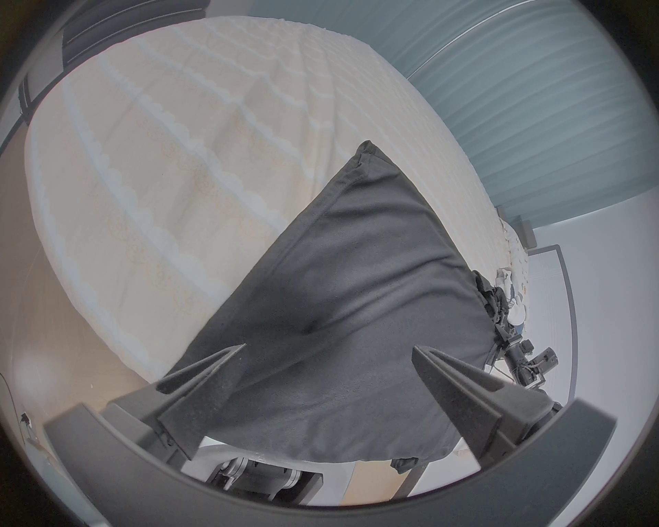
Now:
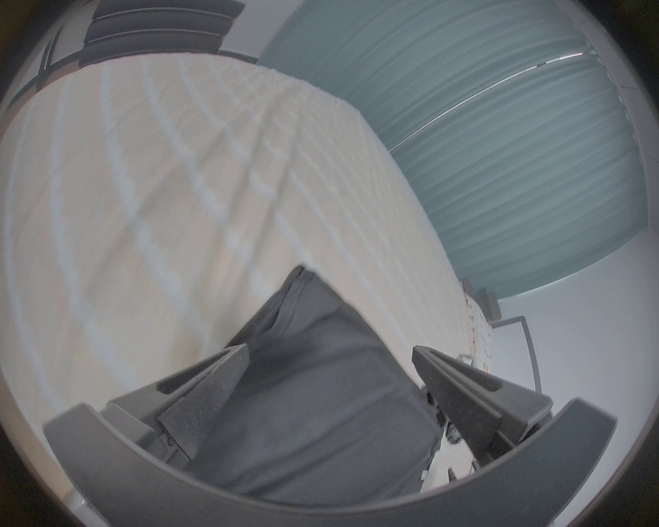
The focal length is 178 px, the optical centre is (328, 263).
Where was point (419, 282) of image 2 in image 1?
[457, 188]
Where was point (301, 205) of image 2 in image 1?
[352, 109]
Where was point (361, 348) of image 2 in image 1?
[422, 213]
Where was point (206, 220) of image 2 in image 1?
[293, 109]
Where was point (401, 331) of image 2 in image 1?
[448, 218]
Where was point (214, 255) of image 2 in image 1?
[306, 129]
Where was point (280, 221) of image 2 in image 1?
[342, 116]
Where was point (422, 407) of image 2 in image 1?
[473, 291]
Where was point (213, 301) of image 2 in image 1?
[314, 155]
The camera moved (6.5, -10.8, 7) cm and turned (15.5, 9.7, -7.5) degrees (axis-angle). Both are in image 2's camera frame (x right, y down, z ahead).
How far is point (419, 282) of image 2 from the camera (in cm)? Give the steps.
In image 1: (457, 188)
Lens distortion: too large to triangulate
Depth by eye ≈ 51.0 cm
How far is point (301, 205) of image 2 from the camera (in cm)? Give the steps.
In image 1: (352, 109)
Lens distortion: too large to triangulate
Depth by eye ≈ 26.1 cm
